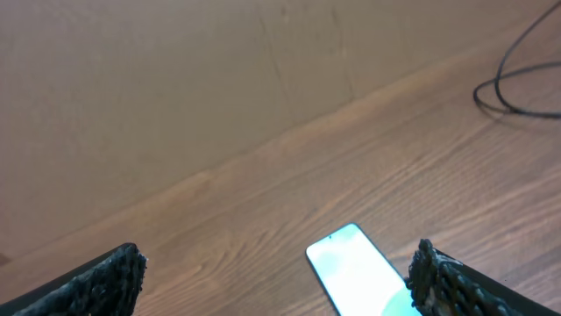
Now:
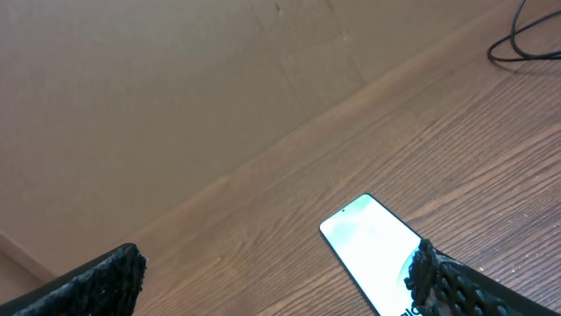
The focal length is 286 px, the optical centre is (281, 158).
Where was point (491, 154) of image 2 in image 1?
[470, 203]
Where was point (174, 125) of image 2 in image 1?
[159, 116]
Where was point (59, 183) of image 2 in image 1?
[21, 163]
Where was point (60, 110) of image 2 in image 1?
[31, 85]
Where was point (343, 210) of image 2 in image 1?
[330, 236]
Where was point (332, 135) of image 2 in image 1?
[320, 149]
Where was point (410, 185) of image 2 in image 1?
[395, 221]
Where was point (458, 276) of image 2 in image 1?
on the gripper
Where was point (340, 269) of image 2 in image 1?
[324, 298]
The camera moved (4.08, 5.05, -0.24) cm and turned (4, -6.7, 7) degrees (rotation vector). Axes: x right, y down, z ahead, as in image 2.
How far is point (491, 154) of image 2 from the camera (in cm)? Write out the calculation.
In image 1: (470, 203)
Lens distortion: small
Without the rotation = (470, 203) rotated by (-4, 6.7, -7) degrees = (531, 201)
Disparity in y = 201 - 154 = 47 px
Pixels from centre = 201 - 158 = 43 px
Depth = (focal length * move down - pixels from centre * move ahead) / disparity = (286 * 5.05 - 43 * (-0.24)) / 47 = (1444.3 - (-10.32)) / 47 = 1454.62 / 47 = 30.9 cm
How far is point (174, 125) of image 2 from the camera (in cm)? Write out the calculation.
In image 1: (159, 116)
Lens distortion: small
Without the rotation = (159, 116) rotated by (-4, 6.7, -7) degrees = (195, 150)
Disparity in y = 150 - 125 = 25 px
Pixels from centre = 150 - 158 = -8 px
Depth = (focal length * move down - pixels from centre * move ahead) / disparity = (286 * 5.05 - (-8) * (-0.24)) / 25 = (1444.3 - 1.92) / 25 = 1442.38 / 25 = 57.7 cm
